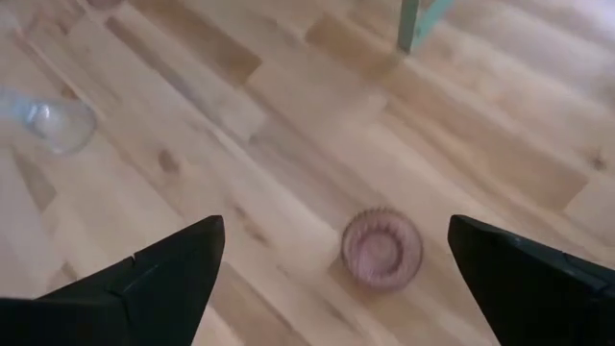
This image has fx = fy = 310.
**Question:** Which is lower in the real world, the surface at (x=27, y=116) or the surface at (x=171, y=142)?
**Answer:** The surface at (x=171, y=142).

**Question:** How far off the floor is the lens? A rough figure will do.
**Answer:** 286 mm.

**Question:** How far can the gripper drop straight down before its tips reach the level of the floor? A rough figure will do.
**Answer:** 176 mm.

